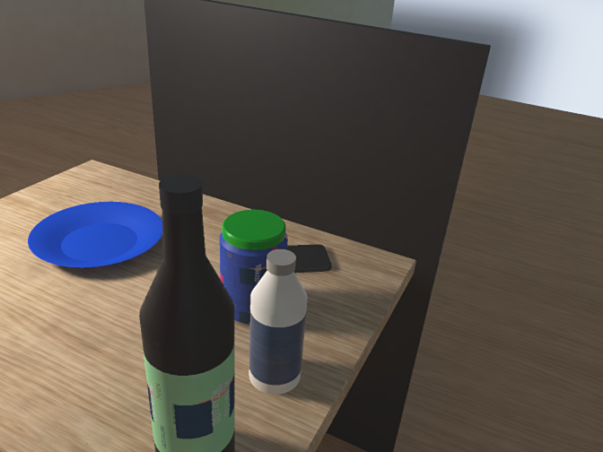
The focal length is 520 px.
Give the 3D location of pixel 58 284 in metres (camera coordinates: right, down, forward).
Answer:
(-0.341, 0.083, 0.744)

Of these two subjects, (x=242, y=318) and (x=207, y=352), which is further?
(x=242, y=318)

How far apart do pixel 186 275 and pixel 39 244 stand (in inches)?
19.98

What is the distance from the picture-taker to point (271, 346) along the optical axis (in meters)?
0.561

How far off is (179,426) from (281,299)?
0.155 metres

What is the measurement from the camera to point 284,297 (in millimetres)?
538

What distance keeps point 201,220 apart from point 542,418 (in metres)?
1.549

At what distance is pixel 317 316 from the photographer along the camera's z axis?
2.362 feet

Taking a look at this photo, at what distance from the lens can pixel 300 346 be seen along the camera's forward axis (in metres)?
0.580

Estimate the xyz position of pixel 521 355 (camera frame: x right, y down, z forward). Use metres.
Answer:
(0.767, 0.452, 1.801)

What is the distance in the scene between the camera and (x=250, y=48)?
1.062m

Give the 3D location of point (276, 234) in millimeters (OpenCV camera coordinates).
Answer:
(-30, 11, 645)

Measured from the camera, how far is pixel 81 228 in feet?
2.846

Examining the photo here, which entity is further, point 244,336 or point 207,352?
point 244,336

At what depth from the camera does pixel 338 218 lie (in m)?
1.144

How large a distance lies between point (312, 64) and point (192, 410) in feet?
2.465

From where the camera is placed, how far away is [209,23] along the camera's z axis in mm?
1080

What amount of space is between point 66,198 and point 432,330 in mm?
1361

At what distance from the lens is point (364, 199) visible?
3.589ft

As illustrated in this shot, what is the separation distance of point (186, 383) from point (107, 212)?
0.552m
